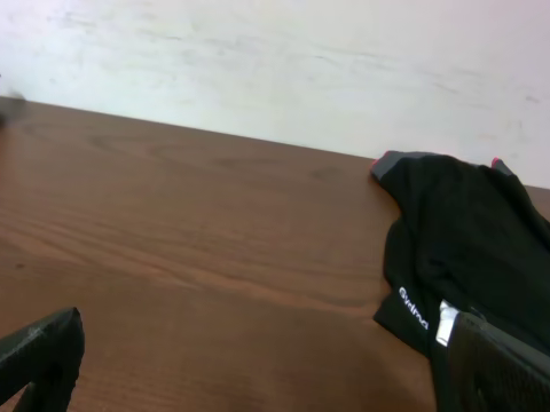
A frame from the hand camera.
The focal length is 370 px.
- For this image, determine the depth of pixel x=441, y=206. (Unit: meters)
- Approximately 0.419 meters
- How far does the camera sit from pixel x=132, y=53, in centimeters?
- Approximately 57.5 centimeters
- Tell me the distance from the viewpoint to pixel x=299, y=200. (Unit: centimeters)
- Approximately 47.0 centimeters
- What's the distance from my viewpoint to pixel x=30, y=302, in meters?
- Approximately 0.289 meters
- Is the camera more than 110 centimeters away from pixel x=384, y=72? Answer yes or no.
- No
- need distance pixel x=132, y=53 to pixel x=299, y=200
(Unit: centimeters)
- Approximately 36.1 centimeters
